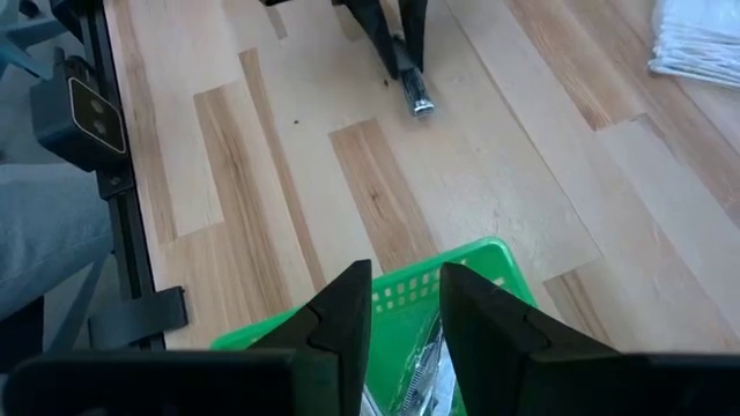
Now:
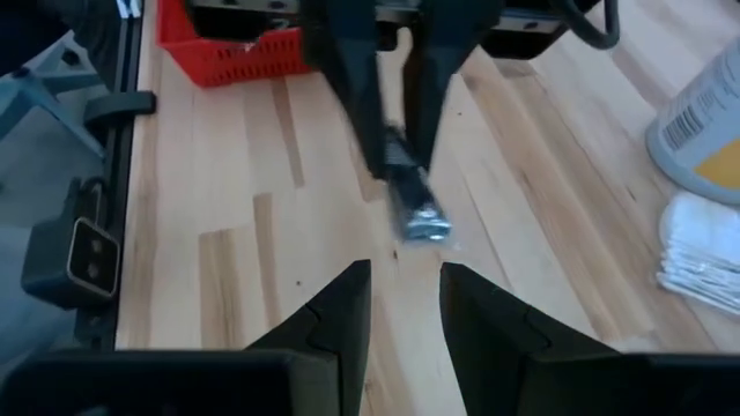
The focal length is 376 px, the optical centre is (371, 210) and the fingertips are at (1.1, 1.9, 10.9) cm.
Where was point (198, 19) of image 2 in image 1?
out of view
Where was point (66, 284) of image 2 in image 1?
[77, 134]
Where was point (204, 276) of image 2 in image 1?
[206, 130]
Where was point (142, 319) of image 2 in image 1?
[157, 174]
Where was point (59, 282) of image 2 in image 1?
[70, 131]
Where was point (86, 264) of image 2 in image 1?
[90, 120]
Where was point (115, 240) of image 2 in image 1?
[113, 107]
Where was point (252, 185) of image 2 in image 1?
[235, 45]
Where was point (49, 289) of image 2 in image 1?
[63, 142]
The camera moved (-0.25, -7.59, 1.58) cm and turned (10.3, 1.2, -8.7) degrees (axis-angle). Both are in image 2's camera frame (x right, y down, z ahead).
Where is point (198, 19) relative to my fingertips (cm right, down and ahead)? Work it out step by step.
In image 1: out of view, so can't triangulate
Depth ≈ 17.4 cm
Right of the camera = (x − centre x) × depth ÷ focal length = (198 − 371) × 17.4 ÷ 376 = -8.0 cm
Down from the camera = (y − centre y) × depth ÷ focal length = (19 − 210) × 17.4 ÷ 376 = -8.8 cm
From the fingertips = (right, down, depth) − fingertips = (-8.0, -8.8, 17.4) − (1.1, 1.9, 10.9) = (-9.1, -10.7, 6.5) cm
Between the fingers? no
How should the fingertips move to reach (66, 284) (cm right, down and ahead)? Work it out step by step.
In image 1: (77, 134)
Lens distortion: small
Without the rotation = (77, 134) rotated by (-10.3, -1.2, 8.7) degrees = (83, 158)
Disparity in y = 158 − 284 = -126 px
Pixels from centre = 158 − 210 = -52 px
Depth = (focal length × move down − pixels from centre × move ahead) ÷ disparity = (376 × (-7.59) − (-52) × 1.58) ÷ (-126) = (-2853.84 − (-82.16)) ÷ (-126) = -2771.68 ÷ (-126) = 22.0 cm
Right of the camera ≈ -18.1 cm
Down from the camera ≈ 4.4 cm
From the fingertips = (right, down, depth) − fingertips = (-18.1, 4.4, 22.0) − (1.1, 1.9, 10.9) = (-19.2, 2.5, 11.1) cm
Between the fingers? no
